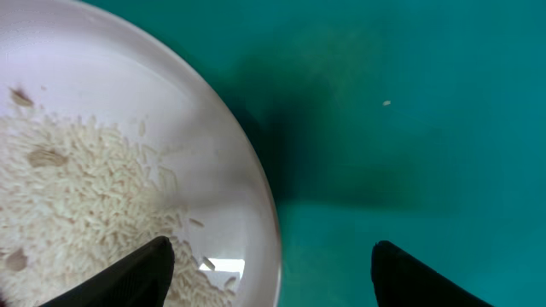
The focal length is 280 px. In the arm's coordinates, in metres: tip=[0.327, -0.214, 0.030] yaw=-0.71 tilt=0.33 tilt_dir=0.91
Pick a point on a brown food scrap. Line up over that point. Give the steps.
Brown food scrap: pixel (43, 158)
Spot straight below the gripper: (272, 226)
Offset right in the image ~ -0.093 m
Offset up in the image ~ 0.030 m
Image right, in the arm's axes = (cos(yaw), sin(yaw)) = (cos(-0.71), sin(-0.71)) = (0.758, -0.652)
Image up, in the arm's axes = (-sin(yaw), cos(yaw)) = (0.652, 0.758)
Move = offset right * image right + offset up * image up = -0.093 * (0.758, -0.652) + 0.030 * (0.652, 0.758) = (-0.051, 0.083) m
Goal = tip + move = (0.327, -0.214) + (-0.051, 0.083) = (0.276, -0.131) m
Distance to move = sqrt((-0.051)**2 + 0.083**2) = 0.097 m
Lined up before the move (within 0.02 m)? 0.097 >= 0.02, so no
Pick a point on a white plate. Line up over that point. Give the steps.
White plate: pixel (90, 66)
Spot straight below the gripper: (272, 226)
Offset right in the image ~ -0.072 m
Offset up in the image ~ 0.066 m
Image right, in the arm's axes = (cos(yaw), sin(yaw)) = (cos(-0.71), sin(-0.71)) = (0.758, -0.652)
Image up, in the arm's axes = (-sin(yaw), cos(yaw)) = (0.652, 0.758)
Move = offset right * image right + offset up * image up = -0.072 * (0.758, -0.652) + 0.066 * (0.652, 0.758) = (-0.012, 0.097) m
Goal = tip + move = (0.327, -0.214) + (-0.012, 0.097) = (0.315, -0.117) m
Distance to move = sqrt((-0.012)**2 + 0.097**2) = 0.098 m
Lined up before the move (within 0.02 m)? 0.098 >= 0.02, so no
